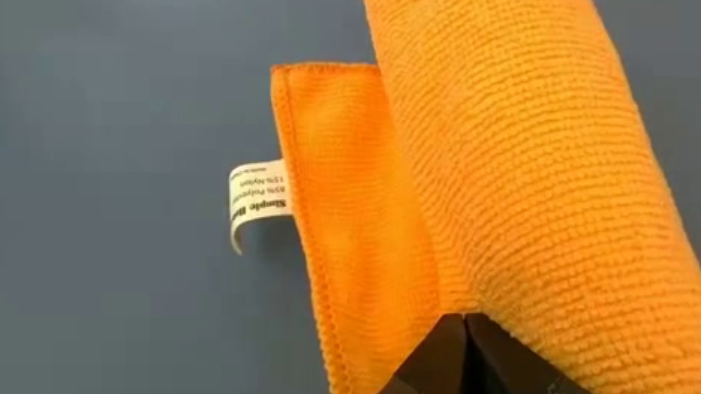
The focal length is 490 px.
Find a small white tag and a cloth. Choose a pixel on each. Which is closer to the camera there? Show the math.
Small white tag: at (258, 180), depth ≈ 13.7 cm
Cloth: at (484, 202), depth ≈ 10.8 cm
Depths: 10.8 < 13.7
Answer: cloth
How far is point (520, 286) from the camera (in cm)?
10.1
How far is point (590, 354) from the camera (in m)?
0.09
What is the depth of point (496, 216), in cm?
10.6
